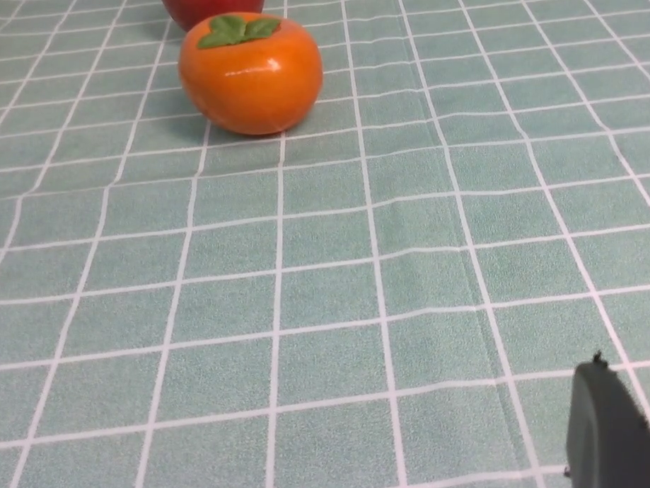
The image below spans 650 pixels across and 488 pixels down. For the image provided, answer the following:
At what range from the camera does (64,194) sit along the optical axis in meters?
0.391

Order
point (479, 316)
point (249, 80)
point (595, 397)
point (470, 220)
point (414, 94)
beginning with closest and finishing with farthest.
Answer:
point (595, 397)
point (479, 316)
point (470, 220)
point (249, 80)
point (414, 94)

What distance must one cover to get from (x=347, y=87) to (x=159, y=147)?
0.131 metres

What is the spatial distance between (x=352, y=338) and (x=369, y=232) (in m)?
0.069

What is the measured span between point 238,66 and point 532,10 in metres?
0.261

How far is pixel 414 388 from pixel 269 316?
78 mm

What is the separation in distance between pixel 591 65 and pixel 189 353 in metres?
0.324

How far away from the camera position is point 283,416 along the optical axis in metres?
0.256

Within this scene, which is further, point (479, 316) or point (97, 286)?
point (97, 286)

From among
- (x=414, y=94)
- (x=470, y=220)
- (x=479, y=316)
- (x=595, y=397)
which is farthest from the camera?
(x=414, y=94)

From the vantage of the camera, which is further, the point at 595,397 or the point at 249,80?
the point at 249,80

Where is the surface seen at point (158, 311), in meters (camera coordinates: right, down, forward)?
(-0.078, 0.032, 0.310)

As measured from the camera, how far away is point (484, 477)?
8.82 inches

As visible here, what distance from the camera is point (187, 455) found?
25.0 centimetres

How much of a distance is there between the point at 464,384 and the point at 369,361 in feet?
0.135

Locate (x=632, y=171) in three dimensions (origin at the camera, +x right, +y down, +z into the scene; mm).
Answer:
(167, -40, 337)

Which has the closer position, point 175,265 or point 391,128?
point 175,265

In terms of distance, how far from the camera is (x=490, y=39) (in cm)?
47.0

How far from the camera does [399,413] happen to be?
0.815 feet

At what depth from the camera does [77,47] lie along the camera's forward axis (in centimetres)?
54.5

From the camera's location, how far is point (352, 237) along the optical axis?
32.9cm

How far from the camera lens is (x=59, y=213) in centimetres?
37.8

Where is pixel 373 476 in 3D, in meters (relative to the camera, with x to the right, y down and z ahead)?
(0.018, 0.084, 0.231)
